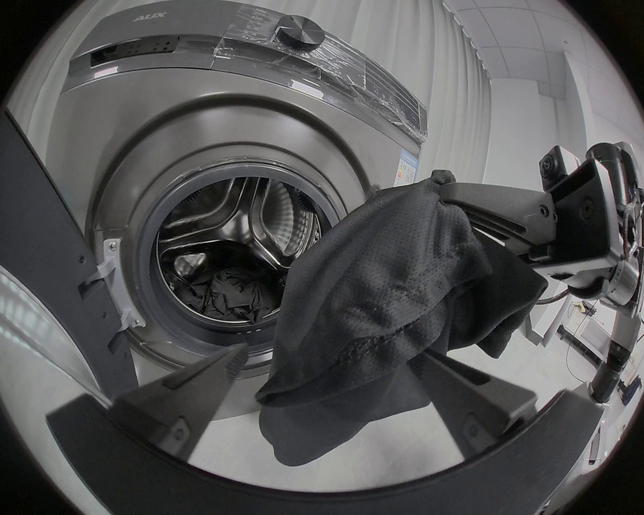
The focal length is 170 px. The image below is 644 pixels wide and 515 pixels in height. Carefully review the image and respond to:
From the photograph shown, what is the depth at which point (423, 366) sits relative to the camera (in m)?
0.076

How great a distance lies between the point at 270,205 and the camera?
0.507 meters

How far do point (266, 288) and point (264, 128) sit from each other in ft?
1.305

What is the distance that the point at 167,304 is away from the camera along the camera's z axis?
8.16 inches

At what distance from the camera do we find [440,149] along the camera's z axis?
93.9cm

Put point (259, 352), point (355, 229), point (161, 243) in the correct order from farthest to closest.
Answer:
point (161, 243)
point (259, 352)
point (355, 229)

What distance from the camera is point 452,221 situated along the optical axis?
0.074m

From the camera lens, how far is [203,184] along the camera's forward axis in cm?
16.1

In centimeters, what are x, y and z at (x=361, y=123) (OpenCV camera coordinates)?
(6.0, -19.8, 21.5)

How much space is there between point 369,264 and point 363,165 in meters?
0.232

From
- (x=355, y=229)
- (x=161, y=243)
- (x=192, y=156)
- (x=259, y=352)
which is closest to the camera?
(x=355, y=229)

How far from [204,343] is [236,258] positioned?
0.283 metres

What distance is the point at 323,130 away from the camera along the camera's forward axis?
20.0 cm

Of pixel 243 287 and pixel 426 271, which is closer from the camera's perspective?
pixel 426 271

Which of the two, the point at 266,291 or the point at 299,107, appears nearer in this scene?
the point at 299,107

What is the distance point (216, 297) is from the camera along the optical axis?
0.370 metres

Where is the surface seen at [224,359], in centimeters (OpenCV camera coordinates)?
(-5.1, 5.4, 7.6)

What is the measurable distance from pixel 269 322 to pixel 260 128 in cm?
35.7

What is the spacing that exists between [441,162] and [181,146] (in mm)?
1450

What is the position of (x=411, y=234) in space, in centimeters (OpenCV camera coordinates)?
(4.2, -1.0, 7.5)

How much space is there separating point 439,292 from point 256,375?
40.4cm

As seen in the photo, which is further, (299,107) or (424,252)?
(299,107)

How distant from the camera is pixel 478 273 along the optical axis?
65mm
